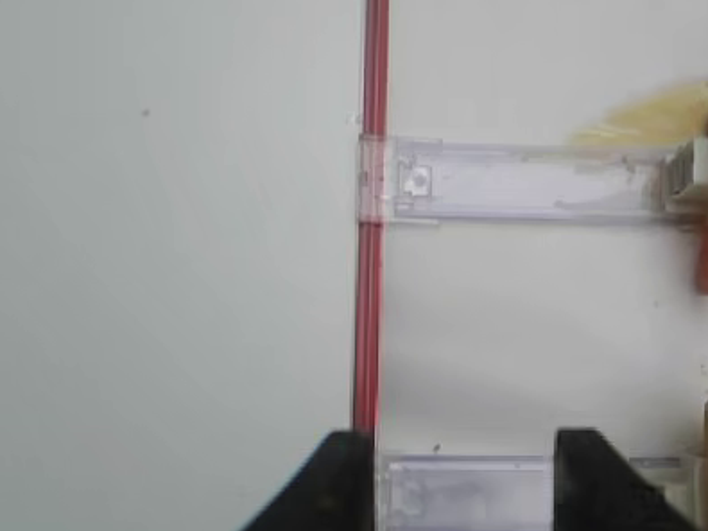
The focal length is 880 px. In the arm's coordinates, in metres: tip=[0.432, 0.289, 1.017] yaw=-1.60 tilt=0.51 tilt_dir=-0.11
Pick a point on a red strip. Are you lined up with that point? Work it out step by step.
Red strip: pixel (368, 323)
Going straight down, the gripper lands at: (430, 434)
Error right in the picture ≈ -0.026 m
Error up in the picture ≈ 0.047 m
Picture right, in the arm's axes = (cos(yaw), sin(yaw)) = (cos(-1.60), sin(-1.60)) = (-0.029, -1.000)
Picture up, in the arm's axes = (-sin(yaw), cos(yaw)) = (1.000, -0.029)
Move = error right * picture right + error up * picture up = -0.026 * (-0.029, -1.000) + 0.047 * (1.000, -0.029) = (0.048, 0.025) m
Target = tip + move = (0.432, 0.289) + (0.048, 0.025) = (0.480, 0.314) m
Distance to move = sqrt(0.048^2 + 0.025^2) = 0.054 m
Lined up (within 0.02 m)? 0.054 >= 0.02, so no
